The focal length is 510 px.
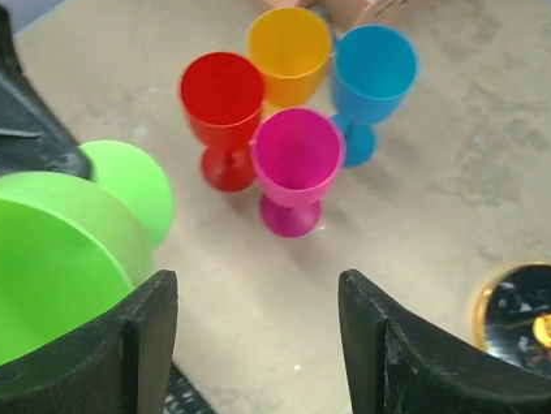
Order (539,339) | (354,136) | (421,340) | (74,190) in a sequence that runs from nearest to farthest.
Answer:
(421,340)
(74,190)
(539,339)
(354,136)

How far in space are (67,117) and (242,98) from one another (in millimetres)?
270

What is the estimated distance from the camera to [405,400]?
3.19 inches

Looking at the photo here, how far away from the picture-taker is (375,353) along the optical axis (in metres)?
0.102

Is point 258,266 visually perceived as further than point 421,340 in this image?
Yes

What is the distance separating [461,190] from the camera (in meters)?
0.637

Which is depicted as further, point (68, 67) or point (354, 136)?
point (68, 67)

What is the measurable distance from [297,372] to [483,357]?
50.1cm

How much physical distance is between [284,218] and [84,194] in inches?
17.96

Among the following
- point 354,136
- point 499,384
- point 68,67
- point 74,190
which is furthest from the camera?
point 68,67

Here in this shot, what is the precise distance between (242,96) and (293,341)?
10.74 inches

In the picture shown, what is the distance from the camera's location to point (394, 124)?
666mm

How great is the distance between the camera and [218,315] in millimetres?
579

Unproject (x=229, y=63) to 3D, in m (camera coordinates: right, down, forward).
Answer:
(-0.045, -0.142, 0.509)

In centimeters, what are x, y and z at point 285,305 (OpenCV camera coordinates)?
(1.2, 11.3, 58.5)

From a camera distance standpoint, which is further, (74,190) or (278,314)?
(278,314)

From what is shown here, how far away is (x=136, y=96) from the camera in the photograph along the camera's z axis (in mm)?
670

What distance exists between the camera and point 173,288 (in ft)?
0.460

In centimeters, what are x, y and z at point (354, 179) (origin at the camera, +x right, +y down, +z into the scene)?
(9.8, -3.4, 63.9)

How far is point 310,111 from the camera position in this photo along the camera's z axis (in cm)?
48.1

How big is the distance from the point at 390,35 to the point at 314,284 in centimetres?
28.0

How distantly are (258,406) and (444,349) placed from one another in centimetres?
50.0

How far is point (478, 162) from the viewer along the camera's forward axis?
0.651 metres
